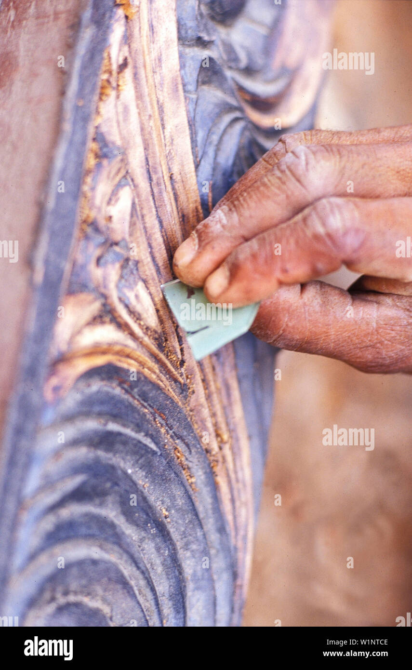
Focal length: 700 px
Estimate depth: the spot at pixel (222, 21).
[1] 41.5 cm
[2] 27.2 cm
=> [2]
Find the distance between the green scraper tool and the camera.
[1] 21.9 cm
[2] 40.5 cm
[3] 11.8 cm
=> [1]
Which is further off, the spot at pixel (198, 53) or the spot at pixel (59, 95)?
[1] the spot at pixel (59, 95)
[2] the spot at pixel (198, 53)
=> [2]
